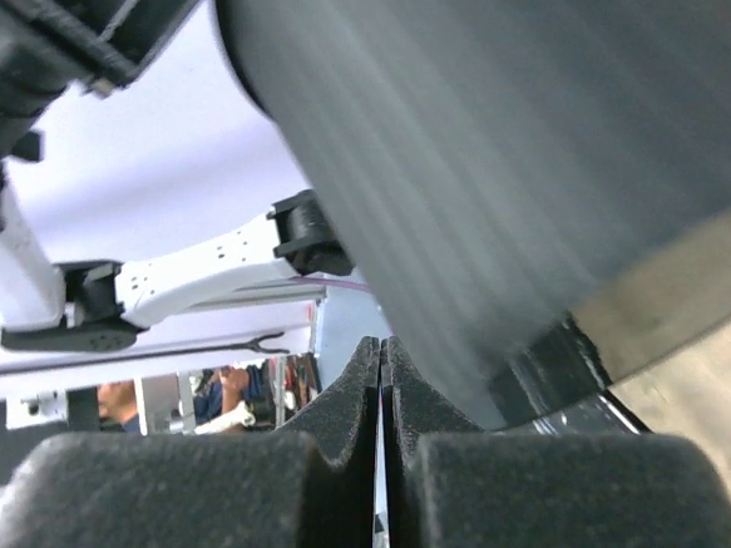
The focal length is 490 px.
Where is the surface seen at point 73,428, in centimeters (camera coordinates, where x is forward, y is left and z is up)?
(112.8, 66.8, -35.3)

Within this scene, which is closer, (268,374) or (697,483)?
(697,483)

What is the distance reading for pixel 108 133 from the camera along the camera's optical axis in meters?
0.70

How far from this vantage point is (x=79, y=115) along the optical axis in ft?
2.20

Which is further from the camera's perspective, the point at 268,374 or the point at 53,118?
the point at 268,374

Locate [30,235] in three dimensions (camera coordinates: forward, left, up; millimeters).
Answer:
(442, 295, 34)

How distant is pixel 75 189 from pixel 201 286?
0.33 meters

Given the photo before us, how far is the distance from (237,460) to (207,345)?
121.6 cm

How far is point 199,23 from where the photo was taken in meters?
0.66

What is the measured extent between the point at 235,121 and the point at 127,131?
149 millimetres

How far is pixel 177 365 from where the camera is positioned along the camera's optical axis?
1.17 m

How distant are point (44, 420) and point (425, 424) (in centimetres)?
129.3

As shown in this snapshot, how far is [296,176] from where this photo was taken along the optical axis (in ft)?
2.77

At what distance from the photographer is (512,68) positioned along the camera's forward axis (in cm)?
13.8

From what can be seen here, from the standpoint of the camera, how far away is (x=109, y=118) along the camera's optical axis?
2.251 feet

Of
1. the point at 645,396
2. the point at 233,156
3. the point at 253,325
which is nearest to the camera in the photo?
the point at 645,396

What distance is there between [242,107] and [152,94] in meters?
0.12

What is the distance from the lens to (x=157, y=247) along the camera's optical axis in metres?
0.84

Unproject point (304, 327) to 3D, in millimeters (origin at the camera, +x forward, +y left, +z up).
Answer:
(1258, 155, -138)

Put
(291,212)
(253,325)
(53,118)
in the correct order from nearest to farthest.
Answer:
(291,212)
(53,118)
(253,325)

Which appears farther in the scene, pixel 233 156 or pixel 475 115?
pixel 233 156

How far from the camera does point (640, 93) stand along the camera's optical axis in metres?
0.12

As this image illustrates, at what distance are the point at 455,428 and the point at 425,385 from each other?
2.3 cm
